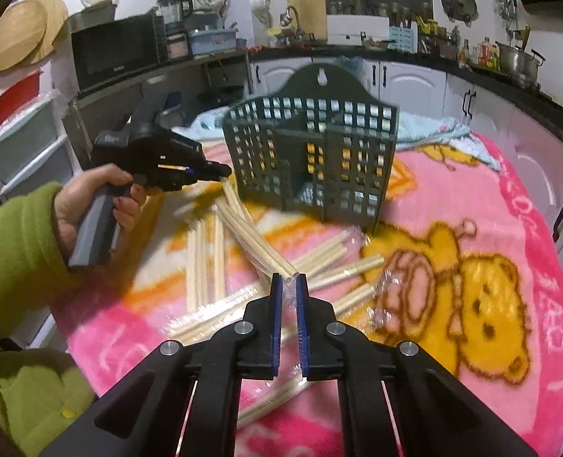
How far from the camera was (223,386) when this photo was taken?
5.0 cm

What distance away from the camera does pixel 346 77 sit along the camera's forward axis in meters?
0.206

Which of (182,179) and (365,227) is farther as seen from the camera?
(182,179)

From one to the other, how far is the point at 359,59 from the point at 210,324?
4.631 ft

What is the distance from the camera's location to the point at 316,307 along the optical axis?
0.094 metres

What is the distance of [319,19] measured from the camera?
129.2 centimetres

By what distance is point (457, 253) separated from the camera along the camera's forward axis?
19.9 centimetres

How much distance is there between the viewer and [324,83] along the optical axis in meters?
0.224

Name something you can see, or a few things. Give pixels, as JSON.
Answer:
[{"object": "microwave", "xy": [117, 52]}, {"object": "dark green slotted utensil holder", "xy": [314, 162]}]

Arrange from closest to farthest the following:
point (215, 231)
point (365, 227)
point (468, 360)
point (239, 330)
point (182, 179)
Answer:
point (239, 330)
point (468, 360)
point (365, 227)
point (215, 231)
point (182, 179)

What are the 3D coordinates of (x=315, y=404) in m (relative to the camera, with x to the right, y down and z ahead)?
(0.022, 0.118, 0.126)

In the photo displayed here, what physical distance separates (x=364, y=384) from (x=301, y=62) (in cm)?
154.8

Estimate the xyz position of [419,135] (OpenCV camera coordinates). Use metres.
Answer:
(0.266, -0.180, 0.379)

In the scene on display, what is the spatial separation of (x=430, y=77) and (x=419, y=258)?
4.373 feet

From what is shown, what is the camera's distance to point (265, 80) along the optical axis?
1.347m

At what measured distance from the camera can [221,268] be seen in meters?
0.220

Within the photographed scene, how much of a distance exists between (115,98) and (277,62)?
0.991 m

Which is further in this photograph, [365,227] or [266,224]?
[266,224]
